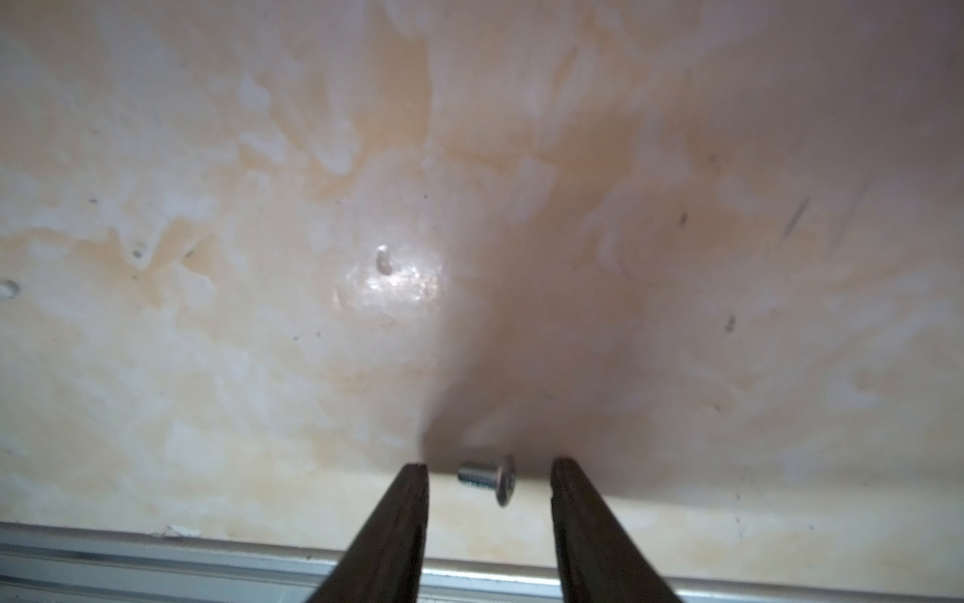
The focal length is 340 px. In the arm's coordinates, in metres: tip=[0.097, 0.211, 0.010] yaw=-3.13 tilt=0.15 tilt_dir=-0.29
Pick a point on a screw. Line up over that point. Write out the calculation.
Screw: at (493, 476)
Spot straight below the gripper: (487, 482)
Offset right in the image ≈ 0.002 m
Offset up in the image ≈ 0.002 m
Image right, in the arm's axes = (cos(yaw), sin(yaw)) = (cos(-3.13), sin(-3.13)) = (-1.000, -0.012)
Image up, in the arm's axes = (-sin(yaw), cos(yaw)) = (0.012, -1.000)
Move = offset right × image right + offset up × image up = 0.002 × (-1.000, -0.012) + 0.002 × (0.012, -1.000) = (-0.002, -0.002) m
Goal = tip + move = (0.097, 0.211) + (-0.002, -0.002) = (0.095, 0.209) m
Length of the move = √((-0.002)² + (-0.002)²) = 0.003 m
Lined up already (within 0.02 m)? 0.003 < 0.02, so yes
